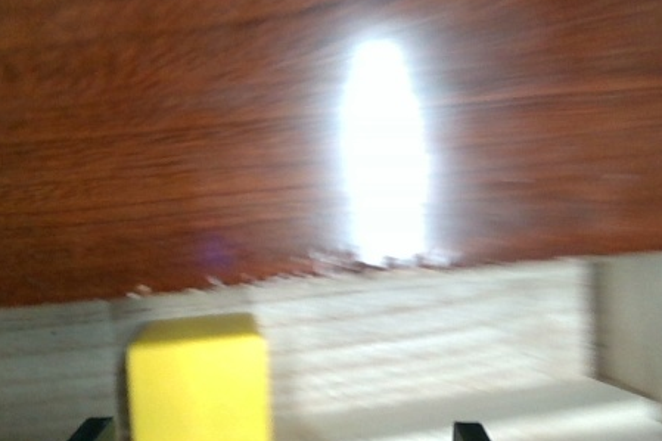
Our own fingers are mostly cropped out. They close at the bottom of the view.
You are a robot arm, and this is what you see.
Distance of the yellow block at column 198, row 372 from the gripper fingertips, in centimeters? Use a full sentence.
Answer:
The yellow block at column 198, row 372 lies roughly 6 centimeters from the fingertips.
